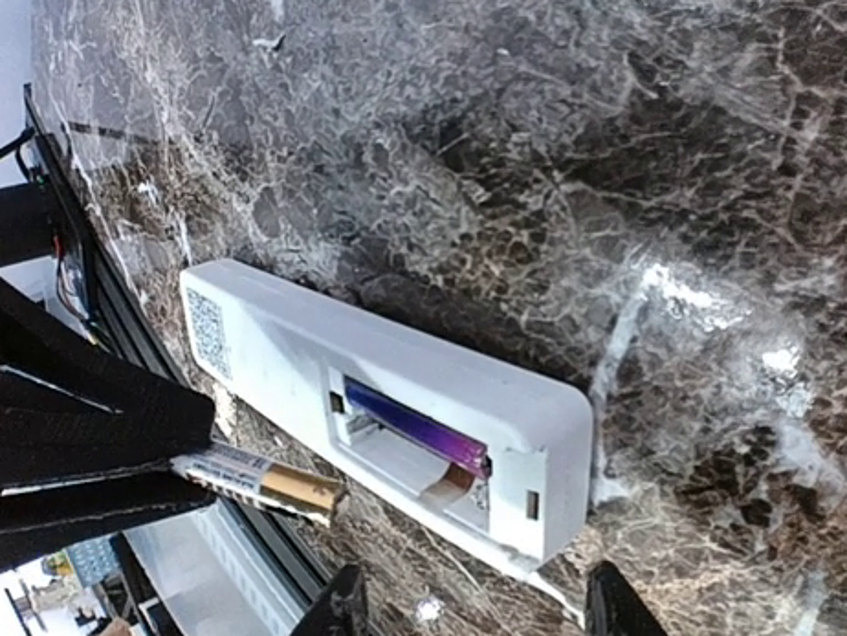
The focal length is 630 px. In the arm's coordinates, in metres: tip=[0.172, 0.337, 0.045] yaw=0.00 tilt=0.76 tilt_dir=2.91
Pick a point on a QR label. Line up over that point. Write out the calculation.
QR label: pixel (208, 330)
Where the gripper would land: (544, 538)
Error right in the image ≈ -0.128 m
Error up in the image ≈ 0.007 m
Image right, in the arm's axes = (cos(yaw), sin(yaw)) = (cos(0.00), sin(0.00)) = (1.000, 0.000)
Image up, in the arm's axes = (-sin(yaw), cos(yaw)) = (0.000, 1.000)
Move = error right × image right + error up × image up = -0.128 × (1.000, 0.000) + 0.007 × (0.000, 1.000) = (-0.128, 0.007) m
Goal = tip + move = (0.172, 0.337) + (-0.128, 0.007) = (0.044, 0.344) m
Length of the move = √((-0.128)² + 0.007²) = 0.128 m
Lined up before the move (within 0.02 m)? 0.128 ≥ 0.02, so no
